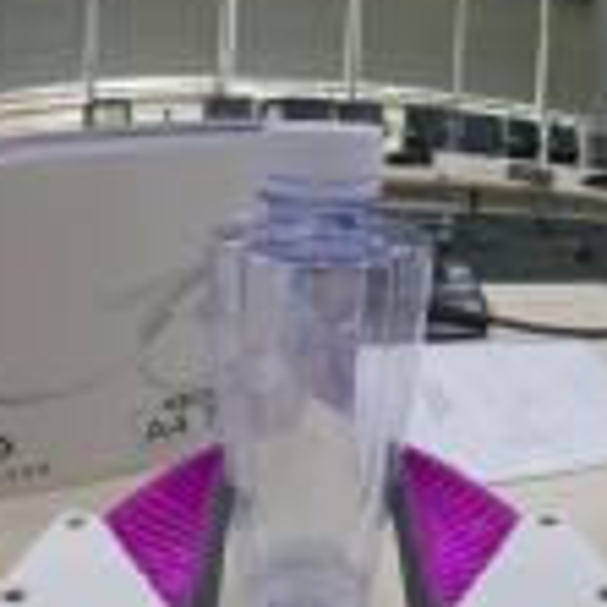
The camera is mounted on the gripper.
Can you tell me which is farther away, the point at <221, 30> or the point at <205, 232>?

the point at <221, 30>

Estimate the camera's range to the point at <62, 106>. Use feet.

13 ft

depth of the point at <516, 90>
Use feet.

17 ft

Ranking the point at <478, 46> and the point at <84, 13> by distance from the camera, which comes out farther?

the point at <478, 46>

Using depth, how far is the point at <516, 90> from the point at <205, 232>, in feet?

20 ft

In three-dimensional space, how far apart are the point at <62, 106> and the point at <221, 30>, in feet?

6 ft

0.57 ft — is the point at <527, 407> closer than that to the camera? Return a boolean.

false

